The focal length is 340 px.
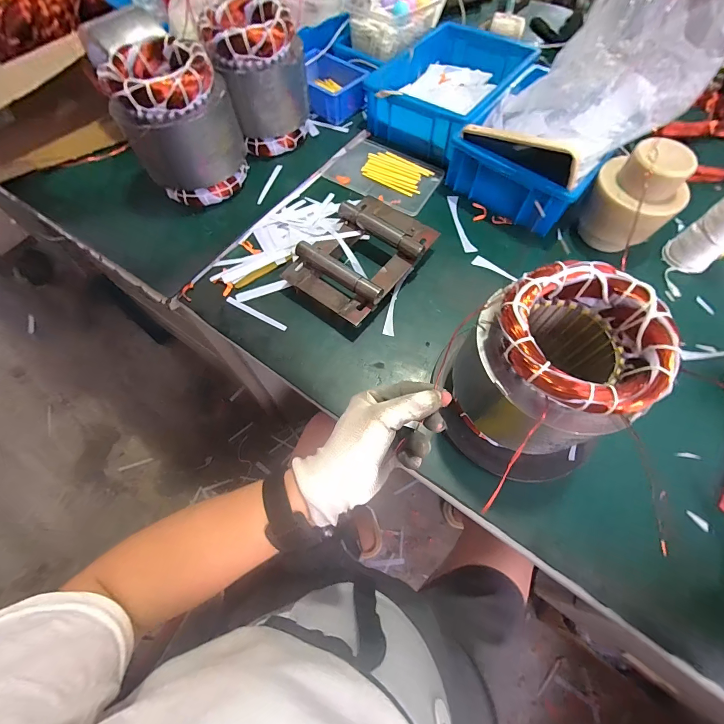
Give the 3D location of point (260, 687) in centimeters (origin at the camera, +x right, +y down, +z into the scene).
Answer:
(-6.4, 20.6, 21.6)

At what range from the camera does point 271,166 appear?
59.4 cm

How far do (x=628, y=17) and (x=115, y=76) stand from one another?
2.133 feet

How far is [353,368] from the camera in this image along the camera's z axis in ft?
1.452

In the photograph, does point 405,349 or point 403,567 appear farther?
point 403,567

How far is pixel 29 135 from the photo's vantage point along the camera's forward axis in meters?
0.662

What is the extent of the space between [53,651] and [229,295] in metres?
0.388

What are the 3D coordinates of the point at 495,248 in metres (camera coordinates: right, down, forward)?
(0.203, -0.173, 0.523)

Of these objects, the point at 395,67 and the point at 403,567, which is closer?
the point at 395,67

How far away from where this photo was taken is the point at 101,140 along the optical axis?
62.3 cm

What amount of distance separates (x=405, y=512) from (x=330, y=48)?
116.1 cm

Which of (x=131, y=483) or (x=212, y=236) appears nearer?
(x=212, y=236)

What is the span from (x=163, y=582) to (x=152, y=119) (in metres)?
0.526

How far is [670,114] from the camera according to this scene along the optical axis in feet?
1.492

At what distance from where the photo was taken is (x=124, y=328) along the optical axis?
1384 millimetres

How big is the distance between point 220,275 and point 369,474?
37.1 cm

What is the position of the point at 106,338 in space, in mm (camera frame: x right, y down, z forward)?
(-1029, -95, 1381)

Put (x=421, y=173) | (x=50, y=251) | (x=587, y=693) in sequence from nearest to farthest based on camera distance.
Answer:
(x=421, y=173) < (x=587, y=693) < (x=50, y=251)

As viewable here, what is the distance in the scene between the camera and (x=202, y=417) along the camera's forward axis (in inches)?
47.28

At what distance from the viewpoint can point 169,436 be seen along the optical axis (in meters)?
1.186

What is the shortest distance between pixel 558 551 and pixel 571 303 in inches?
10.04

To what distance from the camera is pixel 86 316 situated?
138.1 centimetres

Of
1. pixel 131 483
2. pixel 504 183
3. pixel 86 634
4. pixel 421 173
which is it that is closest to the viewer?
pixel 86 634
